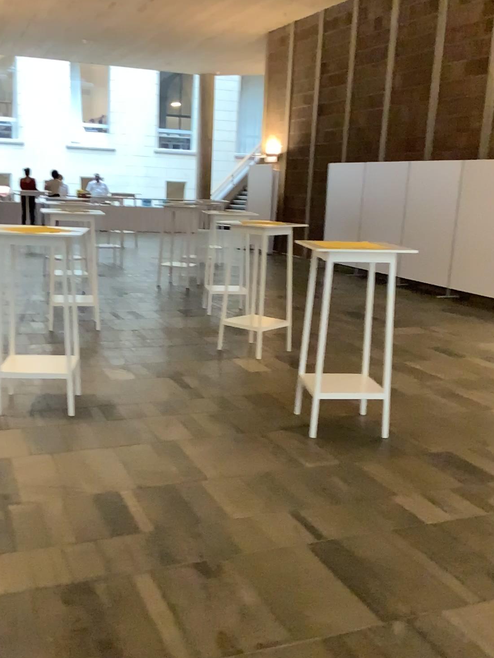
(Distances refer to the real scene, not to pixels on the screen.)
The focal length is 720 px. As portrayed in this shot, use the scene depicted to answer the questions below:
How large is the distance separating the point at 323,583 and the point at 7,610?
119 centimetres

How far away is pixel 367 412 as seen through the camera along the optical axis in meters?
4.89

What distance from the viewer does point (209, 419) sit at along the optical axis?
182 inches

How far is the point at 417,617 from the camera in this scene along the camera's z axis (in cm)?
261

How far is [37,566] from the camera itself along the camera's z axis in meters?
2.80

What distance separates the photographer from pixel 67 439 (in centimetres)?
417

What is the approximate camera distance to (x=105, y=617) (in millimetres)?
2496

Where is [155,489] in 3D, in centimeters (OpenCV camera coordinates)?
(-46, 81, 355)

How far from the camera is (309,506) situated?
3.46 m

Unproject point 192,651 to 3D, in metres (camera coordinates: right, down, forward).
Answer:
(-0.18, 1.08, 2.34)

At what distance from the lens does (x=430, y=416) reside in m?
4.93

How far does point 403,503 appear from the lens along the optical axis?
3.58m

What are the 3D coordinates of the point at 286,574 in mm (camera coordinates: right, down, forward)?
(158, 984, 2845)
